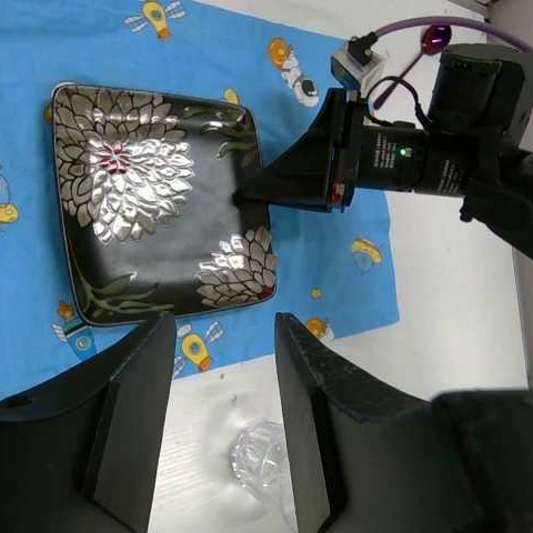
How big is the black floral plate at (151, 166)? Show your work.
Physical size ≈ 19.2 cm
Opposite edges: (150, 93), (178, 314)
Size in the image = √((178 − 150)² + (314 − 93)²) = 223 px
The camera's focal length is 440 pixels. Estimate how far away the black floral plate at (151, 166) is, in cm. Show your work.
Distance from the camera = focal length × physical size ÷ size in the image = 440 × 19.2 ÷ 223 = 37.9 cm
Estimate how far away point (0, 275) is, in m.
0.320
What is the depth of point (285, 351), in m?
0.116
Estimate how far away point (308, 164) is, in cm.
39.2
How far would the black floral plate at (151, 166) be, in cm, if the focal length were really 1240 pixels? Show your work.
Distance from the camera = focal length × physical size ÷ size in the image = 1240 × 19.2 ÷ 223 = 106.8 cm
